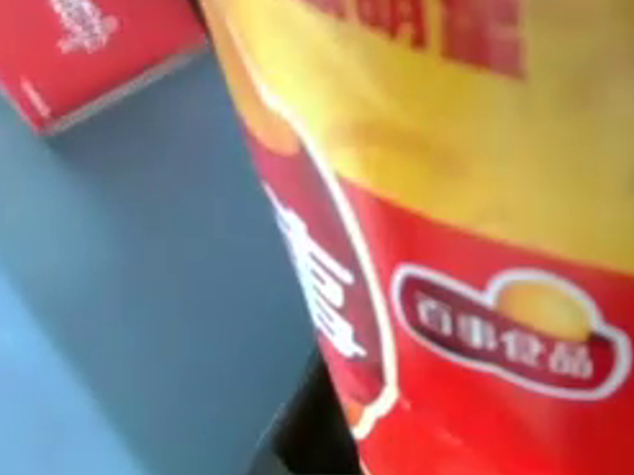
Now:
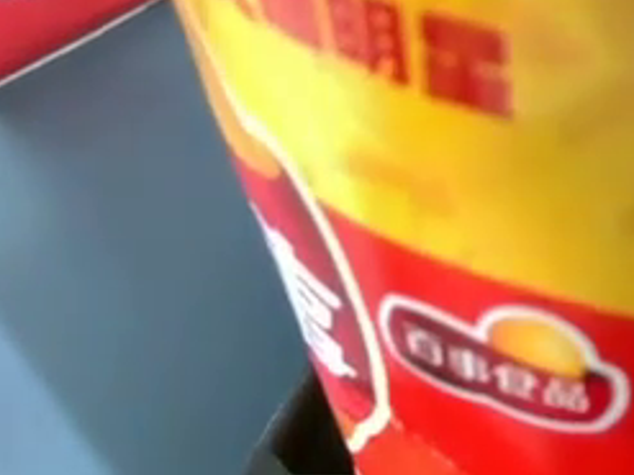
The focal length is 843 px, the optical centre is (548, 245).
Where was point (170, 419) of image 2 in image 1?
[206, 438]
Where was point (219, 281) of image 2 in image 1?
[252, 312]
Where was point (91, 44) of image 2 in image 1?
[140, 89]
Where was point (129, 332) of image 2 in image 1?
[170, 357]
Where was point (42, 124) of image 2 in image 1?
[95, 163]
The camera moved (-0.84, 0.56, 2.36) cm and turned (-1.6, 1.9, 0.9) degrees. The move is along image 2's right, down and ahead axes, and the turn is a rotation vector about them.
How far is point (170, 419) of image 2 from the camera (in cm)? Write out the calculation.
Same point in image 1: (206, 438)
Lens distortion: small
Without the rotation = (206, 438) rotated by (1.6, -1.9, -0.9) degrees = (178, 422)
Parallax in x = 178 - 170 = 8 px, too small to triangulate
Estimated depth ≈ 23.6 cm
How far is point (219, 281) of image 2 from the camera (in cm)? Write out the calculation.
Same point in image 1: (252, 312)
Lens distortion: small
Without the rotation = (252, 312) rotated by (1.6, -1.9, -0.9) degrees = (222, 294)
Parallax in y = 294 - 281 = 13 px
Pixels from centre = 294 - 245 = 49 px
Depth = (focal length * move down - pixels from centre * move ahead) / parallax = (843 * 0.56 - 49 * 2.36) / 13 = (472.08 - 115.64) / 13 = 356.44 / 13 = 27.4 cm
